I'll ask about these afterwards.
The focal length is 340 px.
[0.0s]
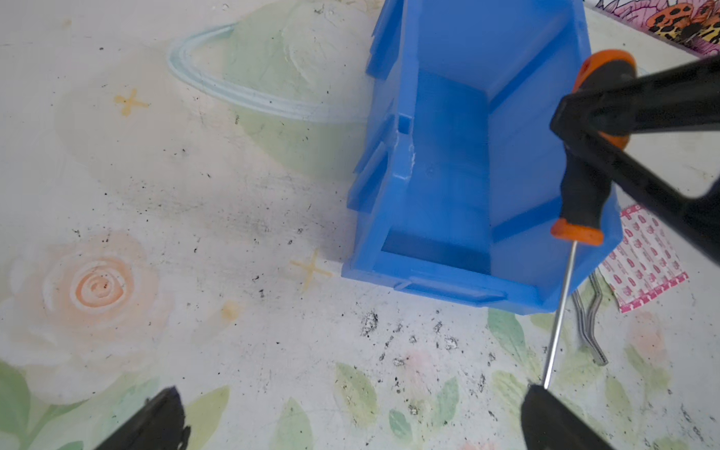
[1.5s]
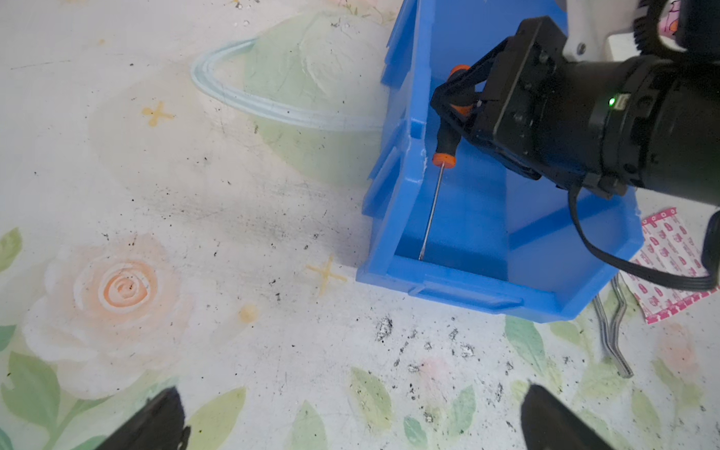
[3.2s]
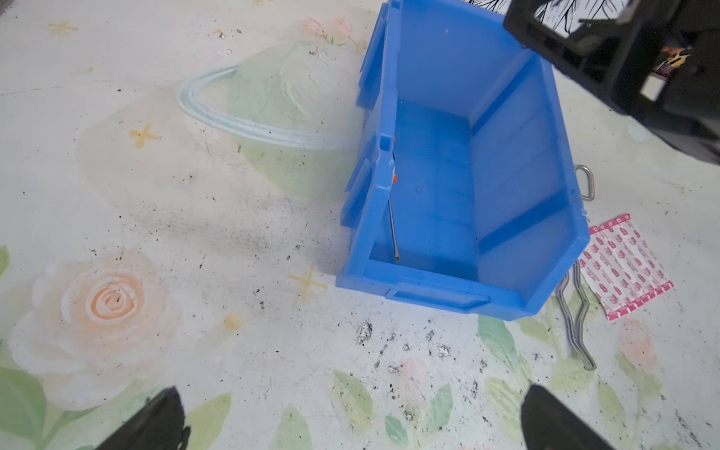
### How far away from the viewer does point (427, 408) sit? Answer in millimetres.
276

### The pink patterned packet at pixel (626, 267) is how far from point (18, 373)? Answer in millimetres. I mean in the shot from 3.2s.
546

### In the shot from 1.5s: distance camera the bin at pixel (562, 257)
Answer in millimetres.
257

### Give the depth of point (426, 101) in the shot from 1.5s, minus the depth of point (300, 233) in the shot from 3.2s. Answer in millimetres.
-94

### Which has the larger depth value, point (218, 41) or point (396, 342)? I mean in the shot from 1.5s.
point (218, 41)

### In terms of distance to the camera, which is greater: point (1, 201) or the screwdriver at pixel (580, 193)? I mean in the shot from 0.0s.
point (1, 201)

